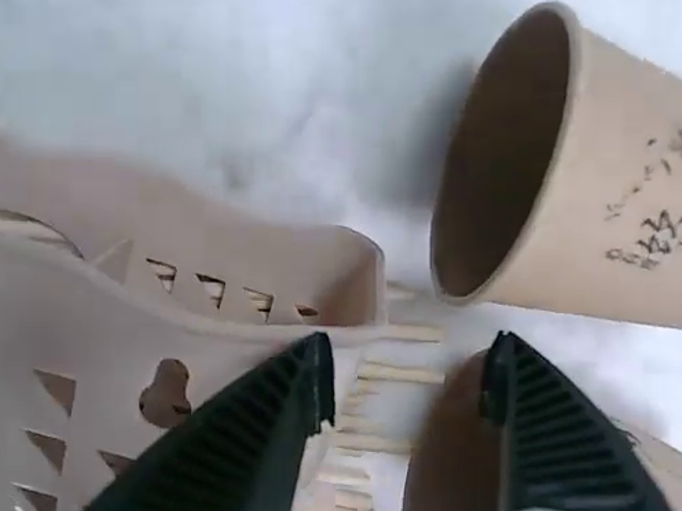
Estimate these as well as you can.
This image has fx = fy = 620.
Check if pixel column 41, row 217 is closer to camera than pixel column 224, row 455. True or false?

False

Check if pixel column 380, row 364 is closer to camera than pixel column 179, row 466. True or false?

False

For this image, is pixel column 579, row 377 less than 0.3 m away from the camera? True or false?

True

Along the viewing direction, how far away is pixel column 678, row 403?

0.207 m

